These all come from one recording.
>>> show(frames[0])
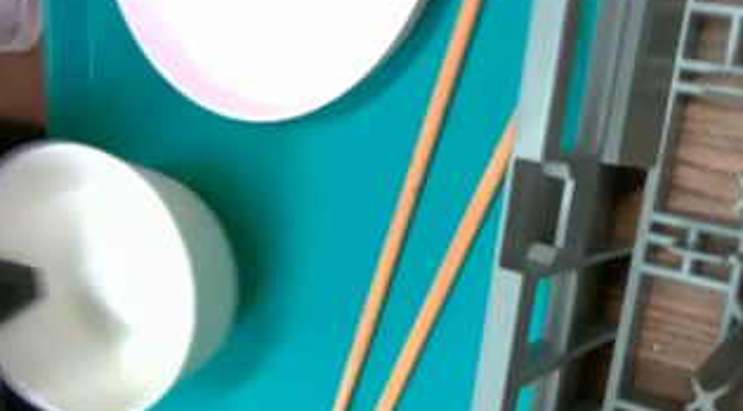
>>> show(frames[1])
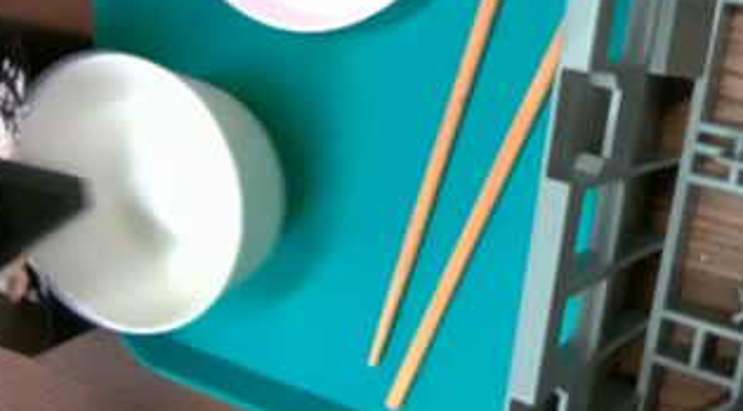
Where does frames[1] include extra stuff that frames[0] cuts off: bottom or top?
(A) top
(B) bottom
(B) bottom
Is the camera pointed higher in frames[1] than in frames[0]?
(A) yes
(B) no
(B) no
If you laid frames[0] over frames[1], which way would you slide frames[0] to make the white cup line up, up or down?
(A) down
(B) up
(B) up
